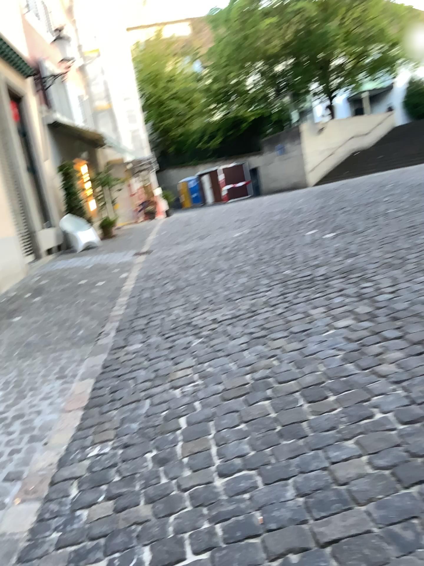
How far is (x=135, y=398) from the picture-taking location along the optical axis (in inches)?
114

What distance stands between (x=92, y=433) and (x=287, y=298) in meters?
2.07

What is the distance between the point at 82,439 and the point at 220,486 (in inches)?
38.0

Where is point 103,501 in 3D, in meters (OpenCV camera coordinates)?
(-0.46, 0.96, 2.01)

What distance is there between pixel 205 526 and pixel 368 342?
1577 mm

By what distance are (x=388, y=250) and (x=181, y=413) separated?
305cm

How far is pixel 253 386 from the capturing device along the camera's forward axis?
8.73ft

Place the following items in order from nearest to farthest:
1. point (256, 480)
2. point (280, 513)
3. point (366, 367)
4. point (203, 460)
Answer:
point (280, 513) < point (256, 480) < point (203, 460) < point (366, 367)

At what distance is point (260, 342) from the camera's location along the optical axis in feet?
10.6

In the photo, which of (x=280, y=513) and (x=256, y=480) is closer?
(x=280, y=513)

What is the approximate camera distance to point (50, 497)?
2129 mm

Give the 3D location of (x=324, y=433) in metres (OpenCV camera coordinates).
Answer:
(0.51, 0.70, 2.10)

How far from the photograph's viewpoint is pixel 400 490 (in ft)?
5.51

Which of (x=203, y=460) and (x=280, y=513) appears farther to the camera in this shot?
(x=203, y=460)

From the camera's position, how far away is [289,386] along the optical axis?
2.57 meters

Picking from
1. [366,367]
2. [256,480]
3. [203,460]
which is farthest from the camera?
[366,367]

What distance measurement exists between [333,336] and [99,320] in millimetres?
2500

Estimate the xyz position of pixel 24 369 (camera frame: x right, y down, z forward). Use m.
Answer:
(-1.46, 0.72, 3.70)

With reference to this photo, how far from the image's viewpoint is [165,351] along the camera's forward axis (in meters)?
3.51

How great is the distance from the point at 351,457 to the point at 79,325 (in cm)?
331

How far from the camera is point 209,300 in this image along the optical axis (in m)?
4.55

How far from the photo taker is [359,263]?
4.53m
